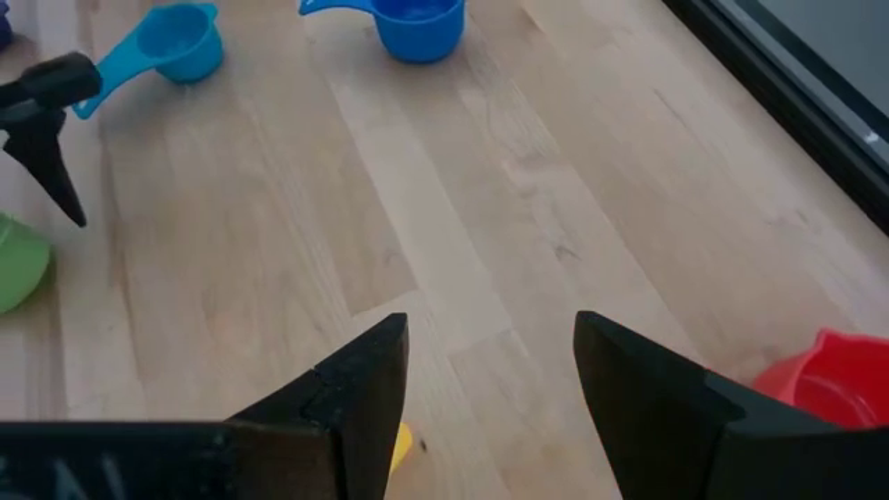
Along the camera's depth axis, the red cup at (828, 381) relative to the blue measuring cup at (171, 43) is closer.
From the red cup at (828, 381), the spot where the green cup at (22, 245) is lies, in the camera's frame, 20 in left, 3 in up and 2 in forward.
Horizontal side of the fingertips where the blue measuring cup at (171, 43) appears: left
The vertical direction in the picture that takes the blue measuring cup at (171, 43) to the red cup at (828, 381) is down.
